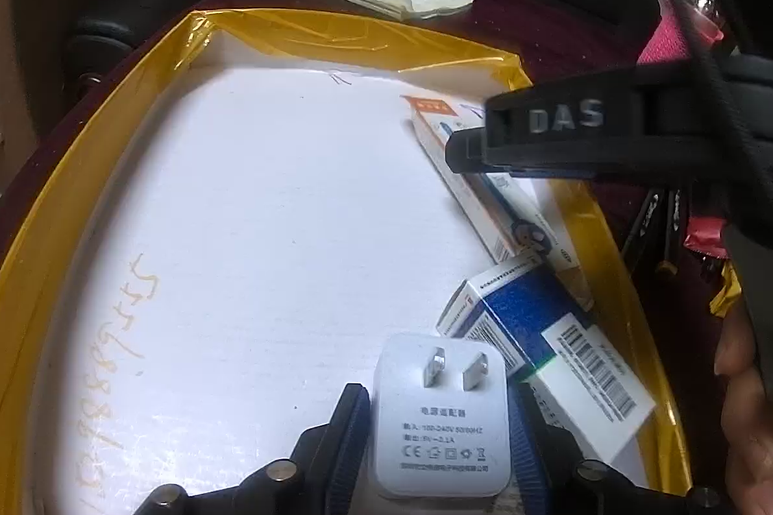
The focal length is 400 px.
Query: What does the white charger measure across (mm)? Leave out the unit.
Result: 37
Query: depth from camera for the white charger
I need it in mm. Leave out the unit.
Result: 99
